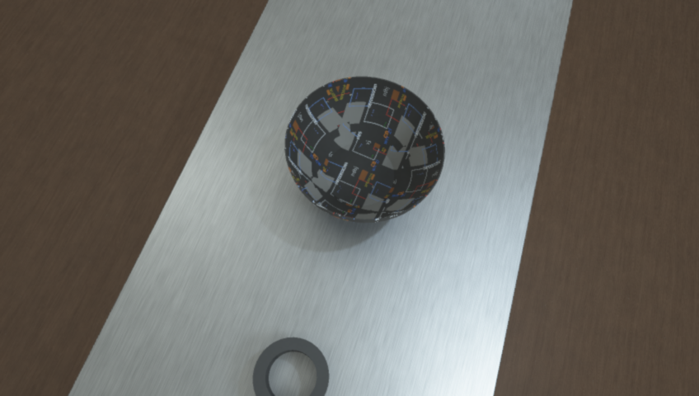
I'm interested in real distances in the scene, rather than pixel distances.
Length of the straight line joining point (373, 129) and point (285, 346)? 0.414m
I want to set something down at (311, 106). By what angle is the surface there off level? 73°
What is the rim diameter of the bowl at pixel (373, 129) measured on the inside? 0.255m
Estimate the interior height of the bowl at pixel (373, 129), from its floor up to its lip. 0.118m
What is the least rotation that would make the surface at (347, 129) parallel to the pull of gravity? 39°
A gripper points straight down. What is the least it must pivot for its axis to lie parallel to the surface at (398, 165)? 42°
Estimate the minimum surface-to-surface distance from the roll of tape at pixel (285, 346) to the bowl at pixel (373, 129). 0.192m
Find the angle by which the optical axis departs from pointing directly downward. 21°
